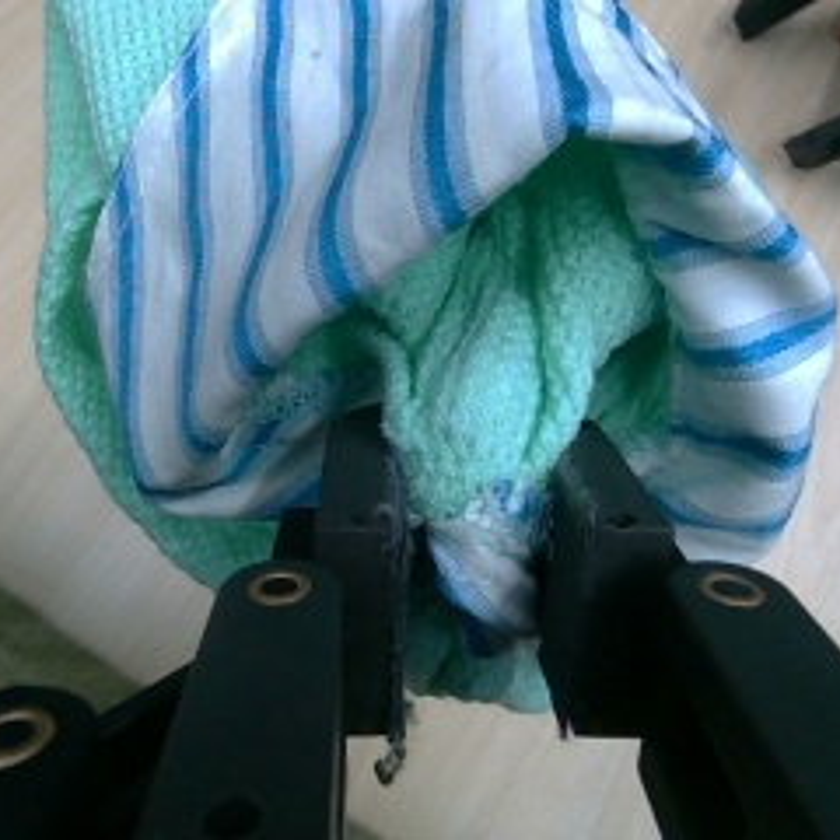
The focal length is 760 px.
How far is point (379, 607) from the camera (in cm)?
7.9
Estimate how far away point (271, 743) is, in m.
0.054
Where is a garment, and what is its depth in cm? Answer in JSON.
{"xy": [432, 218], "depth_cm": 7.5}
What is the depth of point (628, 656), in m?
0.081
